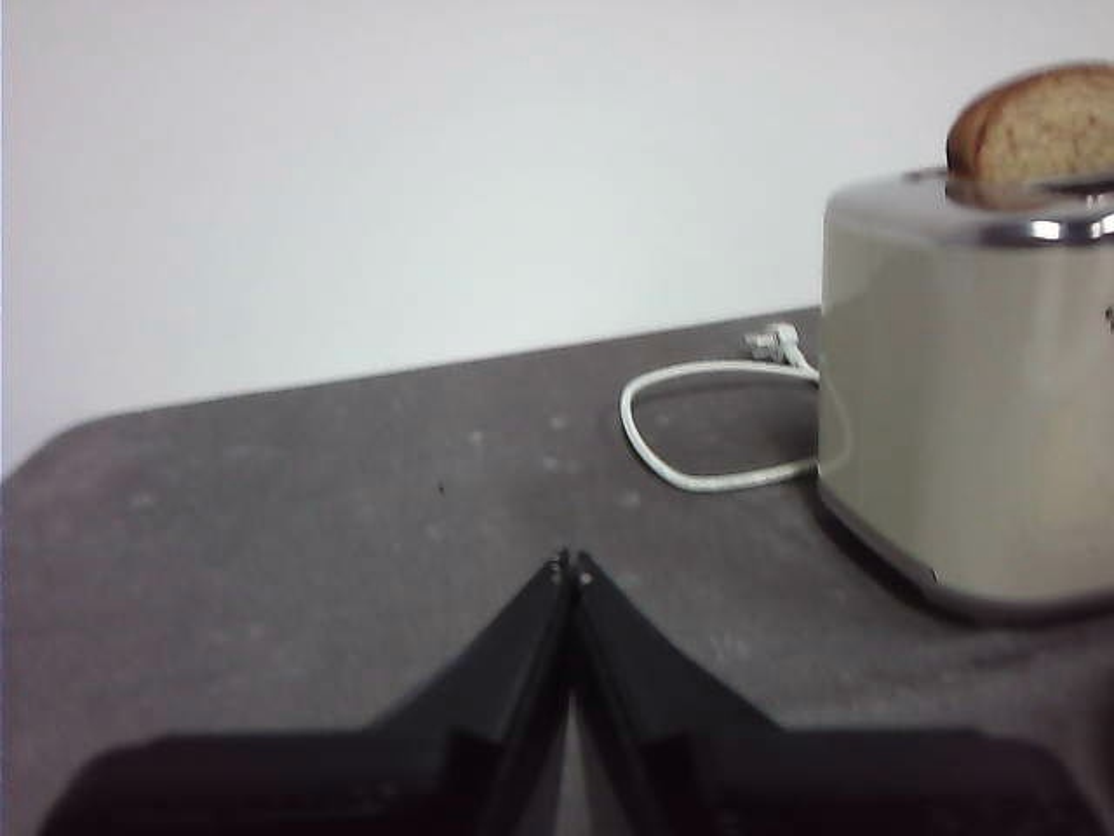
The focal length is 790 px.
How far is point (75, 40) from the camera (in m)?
0.63
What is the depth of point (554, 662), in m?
0.11
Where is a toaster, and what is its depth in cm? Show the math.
Location: (975, 420)
Edge pixels: (966, 206), (966, 608)
Size in the image = 608 - 206 = 402 px
Real size: about 16.9 cm
Distance from the camera = focal length * real size / size in the image = 790 * 16.9 / 402 = 33.2 cm
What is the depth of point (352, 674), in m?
0.37
